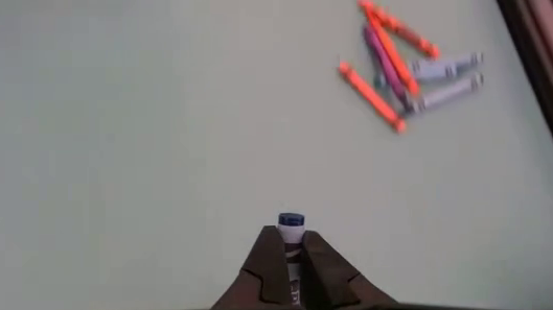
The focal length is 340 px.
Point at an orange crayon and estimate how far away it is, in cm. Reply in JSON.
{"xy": [347, 72], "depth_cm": 30.3}
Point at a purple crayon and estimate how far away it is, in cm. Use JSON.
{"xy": [371, 37], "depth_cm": 31.3}
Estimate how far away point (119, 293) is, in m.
0.248
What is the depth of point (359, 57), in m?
0.315
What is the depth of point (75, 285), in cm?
24.7
